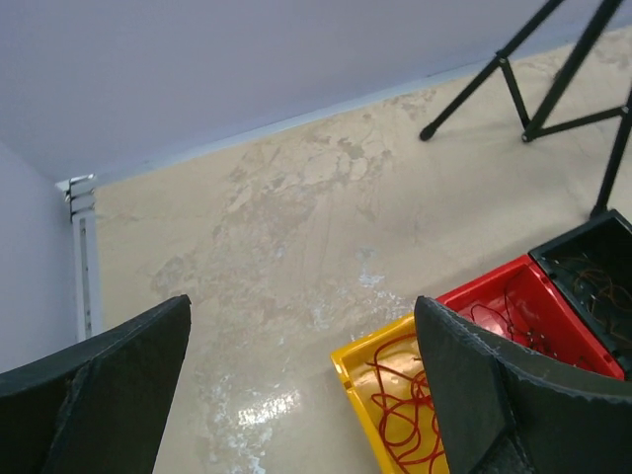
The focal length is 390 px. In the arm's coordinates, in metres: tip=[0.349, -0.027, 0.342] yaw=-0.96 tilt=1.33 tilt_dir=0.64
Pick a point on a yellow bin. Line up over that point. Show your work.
Yellow bin: at (348, 357)
Going straight down, the gripper lands at: (339, 397)
Error right in the image ≈ 0.013 m
Error up in the image ≈ 0.029 m
Image right, in the arm's axes = (cos(yaw), sin(yaw)) = (cos(-0.96), sin(-0.96)) = (0.574, -0.819)
Image up, in the arm's axes = (-sin(yaw), cos(yaw)) = (0.819, 0.574)
Move = error right * image right + error up * image up = 0.013 * (0.574, -0.819) + 0.029 * (0.819, 0.574) = (0.031, 0.006) m
New position = tip + move = (0.349, -0.027) + (0.031, 0.006) = (0.380, -0.021) m
Length of the move = sqrt(0.031^2 + 0.006^2) = 0.032 m
Lined up before the move (within 0.02 m)? 0.032 >= 0.02, so no
